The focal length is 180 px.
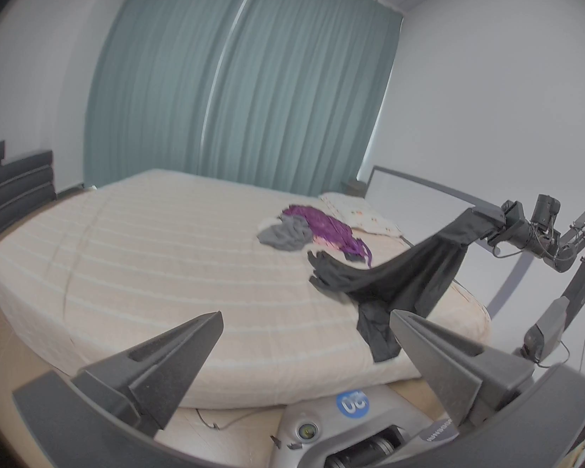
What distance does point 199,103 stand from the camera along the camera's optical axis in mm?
1380

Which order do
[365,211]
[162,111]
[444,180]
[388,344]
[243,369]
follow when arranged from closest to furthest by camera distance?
[243,369] → [388,344] → [444,180] → [365,211] → [162,111]

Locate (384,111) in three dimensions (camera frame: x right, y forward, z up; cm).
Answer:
(93.1, 151.0, 126.7)

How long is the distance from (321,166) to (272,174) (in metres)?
0.528

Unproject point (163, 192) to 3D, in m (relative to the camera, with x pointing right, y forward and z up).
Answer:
(-0.746, 0.922, 0.228)

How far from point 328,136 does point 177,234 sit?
167.9 centimetres

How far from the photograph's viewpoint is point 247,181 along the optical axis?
1.789 metres

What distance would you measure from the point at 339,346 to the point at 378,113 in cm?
215.1

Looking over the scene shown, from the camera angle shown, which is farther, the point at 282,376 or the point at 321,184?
the point at 321,184

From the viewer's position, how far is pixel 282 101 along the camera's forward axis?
1.477m

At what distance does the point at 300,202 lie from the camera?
4.576 feet

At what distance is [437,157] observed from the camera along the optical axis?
0.899 m

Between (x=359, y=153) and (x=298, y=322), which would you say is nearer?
(x=298, y=322)

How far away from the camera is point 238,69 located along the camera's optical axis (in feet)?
4.219

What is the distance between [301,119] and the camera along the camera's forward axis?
5.176 feet

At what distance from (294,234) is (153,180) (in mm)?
1111

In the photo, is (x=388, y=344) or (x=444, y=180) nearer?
(x=388, y=344)

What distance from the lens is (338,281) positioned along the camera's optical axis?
0.546 meters

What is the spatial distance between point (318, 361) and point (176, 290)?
370 mm

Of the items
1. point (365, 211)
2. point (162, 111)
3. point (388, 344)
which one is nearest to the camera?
point (388, 344)

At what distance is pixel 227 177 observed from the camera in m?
1.744

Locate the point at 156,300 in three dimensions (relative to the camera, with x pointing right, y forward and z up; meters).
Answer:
(-0.320, 0.361, -0.157)

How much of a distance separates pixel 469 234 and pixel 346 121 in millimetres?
1846
